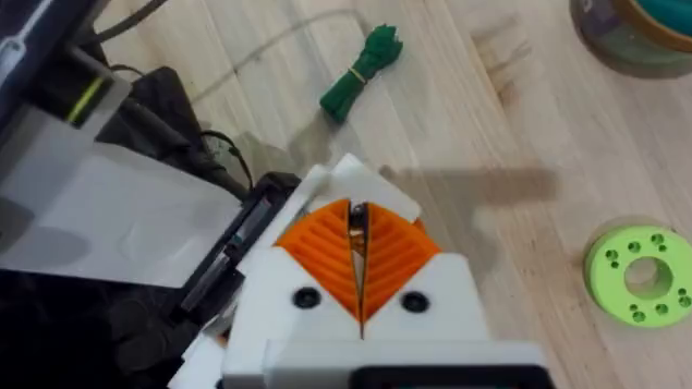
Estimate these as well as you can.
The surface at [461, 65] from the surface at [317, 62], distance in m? 0.141
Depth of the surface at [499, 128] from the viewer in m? 0.373
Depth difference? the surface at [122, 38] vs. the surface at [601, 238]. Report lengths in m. 0.080
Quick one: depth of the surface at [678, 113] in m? 0.347
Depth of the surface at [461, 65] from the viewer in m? 0.376
